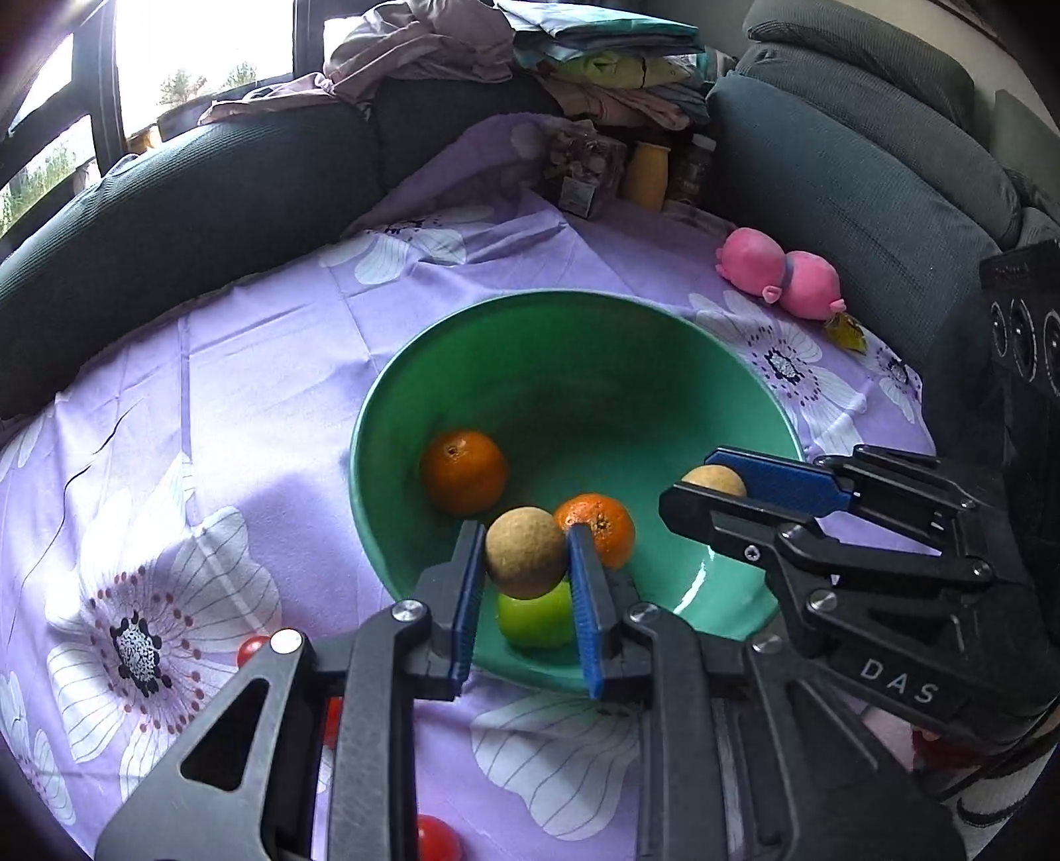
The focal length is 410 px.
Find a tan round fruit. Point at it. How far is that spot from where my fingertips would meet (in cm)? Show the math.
Where the fingertips would meet: pixel (531, 539), depth ≈ 13.1 cm
Tan round fruit: pixel (524, 539), depth ≈ 10.7 cm
Ahead = object depth - fingertip depth = 10.7 - 13.1 = -2.4 cm
Right of the fingertips ≈ -0.2 cm
Down from the fingertips ≈ -0.6 cm
Total distance = √(ahead² + right² + down²) = √((-2.4)² + (-0.2)² + (-0.6)²) = 2.5 cm
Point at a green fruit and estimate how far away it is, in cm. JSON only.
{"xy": [538, 623], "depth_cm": 16.1}
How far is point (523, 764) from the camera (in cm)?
12.0
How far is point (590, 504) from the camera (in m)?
0.19
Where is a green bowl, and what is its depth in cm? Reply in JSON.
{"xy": [613, 396], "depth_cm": 25.9}
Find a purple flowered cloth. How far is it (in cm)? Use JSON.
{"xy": [252, 384], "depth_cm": 26.2}
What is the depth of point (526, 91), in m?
0.44
